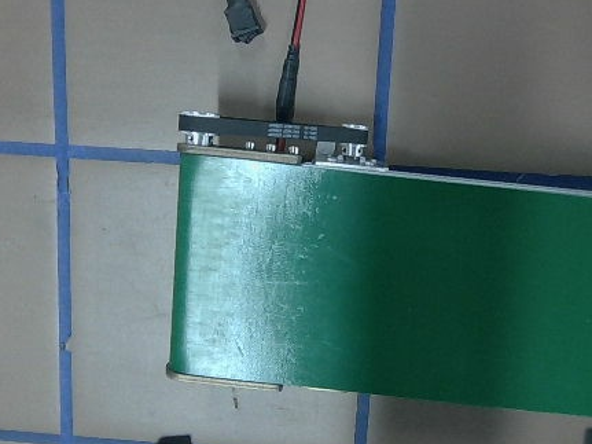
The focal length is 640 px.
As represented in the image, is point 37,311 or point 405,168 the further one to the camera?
point 37,311

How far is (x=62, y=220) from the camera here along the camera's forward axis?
0.505 metres

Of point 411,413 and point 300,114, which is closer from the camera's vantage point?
point 300,114

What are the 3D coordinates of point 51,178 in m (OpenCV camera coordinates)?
(-0.186, -0.034, 0.499)

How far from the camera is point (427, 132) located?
0.465 meters

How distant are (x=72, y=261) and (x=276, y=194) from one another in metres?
0.196

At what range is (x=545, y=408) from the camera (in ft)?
1.375

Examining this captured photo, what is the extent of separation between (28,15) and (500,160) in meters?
0.363

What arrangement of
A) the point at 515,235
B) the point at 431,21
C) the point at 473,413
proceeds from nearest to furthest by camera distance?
the point at 515,235
the point at 431,21
the point at 473,413

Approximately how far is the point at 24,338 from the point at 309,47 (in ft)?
1.062

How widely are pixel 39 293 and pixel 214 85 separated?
217 mm

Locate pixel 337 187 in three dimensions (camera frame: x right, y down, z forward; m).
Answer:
(0.027, -0.022, 0.408)

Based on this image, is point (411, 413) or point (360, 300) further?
point (411, 413)

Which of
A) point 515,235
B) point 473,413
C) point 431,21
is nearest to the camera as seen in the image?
point 515,235

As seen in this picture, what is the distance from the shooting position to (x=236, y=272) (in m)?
0.423

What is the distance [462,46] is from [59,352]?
1.291 ft

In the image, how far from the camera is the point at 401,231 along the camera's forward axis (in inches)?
16.11

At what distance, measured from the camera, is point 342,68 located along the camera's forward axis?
18.19 inches

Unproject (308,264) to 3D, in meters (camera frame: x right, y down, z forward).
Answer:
(0.008, 0.028, 0.418)

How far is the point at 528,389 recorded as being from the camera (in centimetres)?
41.8

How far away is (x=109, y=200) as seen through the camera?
0.498 metres

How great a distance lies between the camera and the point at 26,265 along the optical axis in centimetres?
51.4

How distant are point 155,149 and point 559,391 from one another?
0.335m
